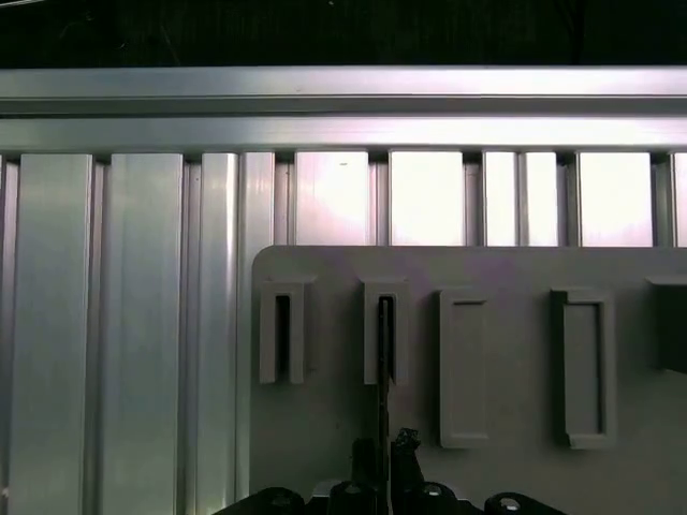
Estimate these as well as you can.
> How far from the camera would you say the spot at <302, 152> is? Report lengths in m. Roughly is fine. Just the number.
0.18
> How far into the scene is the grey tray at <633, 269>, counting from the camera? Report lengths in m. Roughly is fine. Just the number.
0.17
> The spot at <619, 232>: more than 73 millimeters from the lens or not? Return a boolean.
true
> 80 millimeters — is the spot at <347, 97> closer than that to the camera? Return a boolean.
false
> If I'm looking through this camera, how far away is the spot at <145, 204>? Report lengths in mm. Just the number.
179
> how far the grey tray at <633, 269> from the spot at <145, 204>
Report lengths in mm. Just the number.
204
